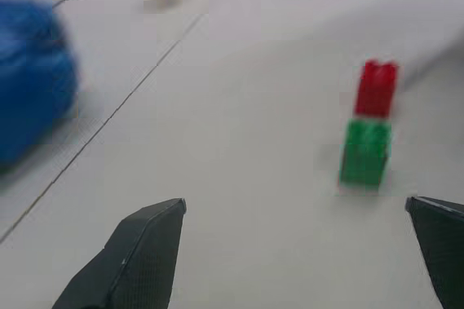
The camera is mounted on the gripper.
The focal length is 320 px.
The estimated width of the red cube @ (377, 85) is 3cm.
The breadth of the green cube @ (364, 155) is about 3cm.
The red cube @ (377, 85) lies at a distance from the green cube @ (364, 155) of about 8cm.
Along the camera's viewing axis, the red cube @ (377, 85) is 27cm out.
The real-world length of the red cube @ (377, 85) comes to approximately 4cm.
